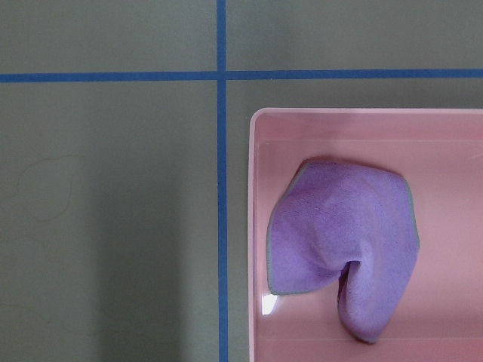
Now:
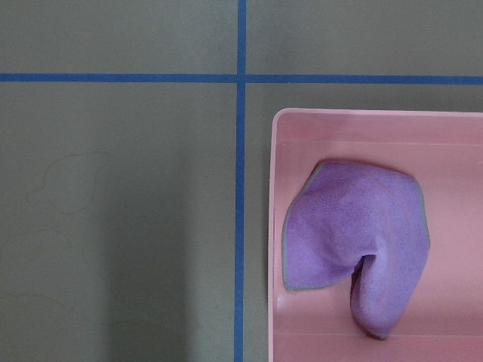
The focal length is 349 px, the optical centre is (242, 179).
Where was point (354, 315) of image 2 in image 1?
[342, 319]
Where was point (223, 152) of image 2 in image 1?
[204, 153]
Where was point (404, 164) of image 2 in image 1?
[392, 162]
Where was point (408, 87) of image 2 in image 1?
[396, 81]
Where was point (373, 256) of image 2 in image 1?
[358, 262]
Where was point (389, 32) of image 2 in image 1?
[375, 24]
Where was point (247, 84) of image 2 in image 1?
[227, 81]
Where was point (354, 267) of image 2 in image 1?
[340, 271]
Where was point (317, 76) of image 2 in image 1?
[301, 72]
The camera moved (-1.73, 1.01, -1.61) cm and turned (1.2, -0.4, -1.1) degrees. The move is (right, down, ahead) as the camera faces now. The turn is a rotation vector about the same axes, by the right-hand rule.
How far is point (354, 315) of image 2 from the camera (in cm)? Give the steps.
Match in image 1: (342, 319)
Lens distortion: small
Without the rotation = (342, 319) rotated by (-1.2, 0.4, 1.1) degrees = (343, 330)
Shift in y = 330 − 315 = 15 px
Pixels from centre = 330 − 179 = 151 px
Depth = (focal length × move down − pixels from centre × move ahead) ÷ shift = (349 × 1.01 − 151 × (-1.61)) ÷ 15 = (352.49 − (-243.11)) ÷ 15 = 595.6 ÷ 15 = 39.7 cm
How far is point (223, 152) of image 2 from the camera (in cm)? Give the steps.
Match in image 1: (204, 153)
Lens distortion: small
Without the rotation = (204, 153) rotated by (-1.2, 0.4, 1.1) degrees = (207, 160)
Shift in x = 207 − 223 = -16 px
Pixels from centre = 207 − 242 = -35 px
Depth = (focal length × move right − pixels from centre × move ahead) ÷ shift = (349 × (-1.73) − (-35) × (-1.61)) ÷ (-16) = (-603.77 − 56.35) ÷ (-16) = -660.12 ÷ (-16) = 41.3 cm
